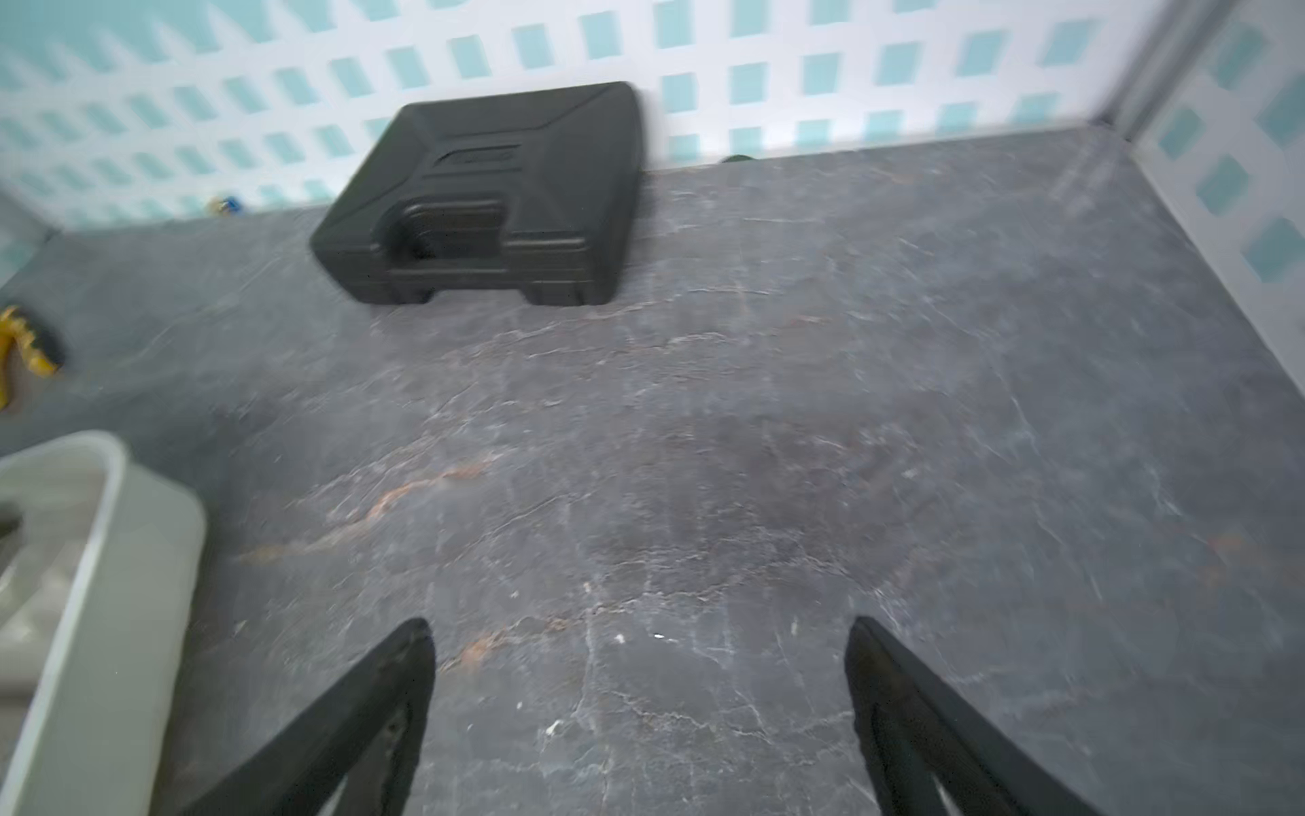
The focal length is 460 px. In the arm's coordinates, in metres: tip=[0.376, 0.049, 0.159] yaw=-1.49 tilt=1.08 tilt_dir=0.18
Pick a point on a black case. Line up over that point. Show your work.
Black case: at (491, 194)
Going straight down, the gripper lands at: (699, 703)
Offset right in the picture ≈ -0.125 m
Offset up in the picture ≈ 0.285 m
Picture right, in the arm's axes = (cos(yaw), sin(yaw)) = (cos(-1.49), sin(-1.49)) = (0.081, -0.997)
Picture up, in the arm's axes = (-sin(yaw), cos(yaw)) = (0.997, 0.081)
Move = offset right * picture right + offset up * picture up = -0.125 * (0.081, -0.997) + 0.285 * (0.997, 0.081) = (0.274, 0.148) m
Goal = tip + move = (0.376, 0.049) + (0.274, 0.148) = (0.650, 0.197) m
Length of the move = sqrt(0.274^2 + 0.148^2) = 0.311 m
Lined up before the move (within 0.02 m)? 0.311 >= 0.02, so no
